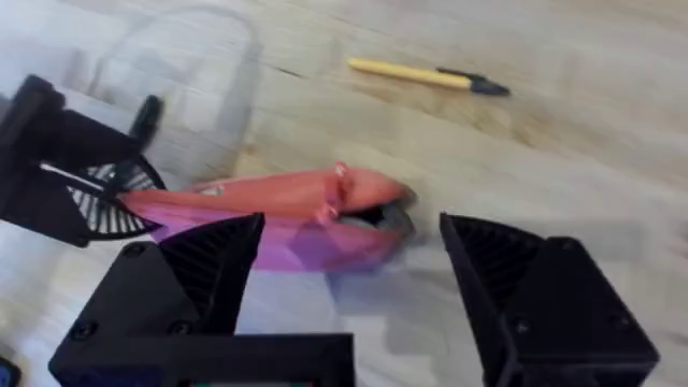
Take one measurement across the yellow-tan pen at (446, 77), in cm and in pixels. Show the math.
True size ≈ 14.5 cm
Opposite edges: (350, 59), (507, 89)
Size in pixels = √((507 − 350)² + (89 − 59)²) = 160 px
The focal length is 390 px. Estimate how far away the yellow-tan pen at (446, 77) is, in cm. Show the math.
Depth = focal length × true size / size in pixels = 390 × 14.5 / 160 = 35.3 cm
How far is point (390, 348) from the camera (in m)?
0.339
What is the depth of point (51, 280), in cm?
41.3
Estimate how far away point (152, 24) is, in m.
0.427
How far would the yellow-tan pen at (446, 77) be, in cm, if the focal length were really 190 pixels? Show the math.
Depth = focal length × true size / size in pixels = 190 × 14.5 / 160 = 17.2 cm
